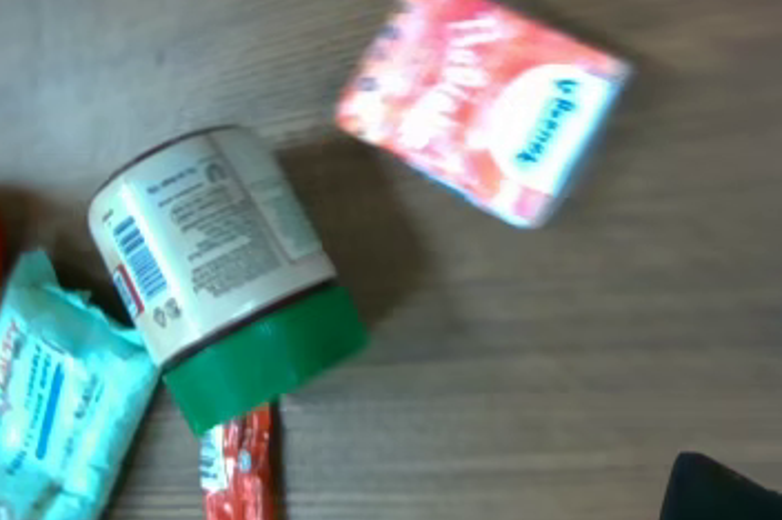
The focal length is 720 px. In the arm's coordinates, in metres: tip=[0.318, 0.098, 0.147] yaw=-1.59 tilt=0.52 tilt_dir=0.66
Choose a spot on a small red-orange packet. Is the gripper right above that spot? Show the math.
Small red-orange packet: at (236, 456)
Going straight down, the gripper lands at: (480, 311)
Error right in the image: about -0.090 m
Error up in the image: about -0.060 m
Image right, in the arm's axes = (cos(yaw), sin(yaw)) = (cos(-1.59), sin(-1.59)) = (-0.019, -1.000)
Image up, in the arm's axes = (-sin(yaw), cos(yaw)) = (1.000, -0.019)
Move = error right * image right + error up * image up = -0.090 * (-0.019, -1.000) + (-0.060) * (1.000, -0.019) = (-0.058, 0.091) m
Target = tip + move = (0.318, 0.098) + (-0.058, 0.091) = (0.260, 0.189) m
Length of the move = sqrt((-0.058)^2 + 0.091^2) = 0.108 m
Lined up (within 0.02 m)? 0.108 >= 0.02, so no
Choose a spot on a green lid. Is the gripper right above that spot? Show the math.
Green lid: at (285, 347)
Going straight down, the gripper lands at: (480, 311)
Error right in the image: about -0.049 m
Error up in the image: about -0.005 m
Image right, in the arm's axes = (cos(yaw), sin(yaw)) = (cos(-1.59), sin(-1.59)) = (-0.019, -1.000)
Image up, in the arm's axes = (-sin(yaw), cos(yaw)) = (1.000, -0.019)
Move = error right * image right + error up * image up = -0.049 * (-0.019, -1.000) + (-0.005) * (1.000, -0.019) = (-0.004, 0.049) m
Target = tip + move = (0.318, 0.098) + (-0.004, 0.049) = (0.314, 0.147) m
Length of the move = sqrt((-0.004)^2 + 0.049^2) = 0.049 m
Lined up (within 0.02 m)? 0.049 >= 0.02, so no
